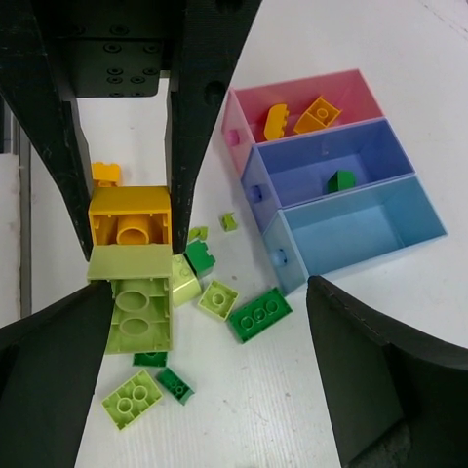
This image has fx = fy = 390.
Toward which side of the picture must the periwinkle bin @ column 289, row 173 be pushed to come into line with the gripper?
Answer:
left
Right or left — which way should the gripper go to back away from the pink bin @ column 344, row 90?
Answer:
left
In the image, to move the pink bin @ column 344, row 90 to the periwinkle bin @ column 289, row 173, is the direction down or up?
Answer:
down
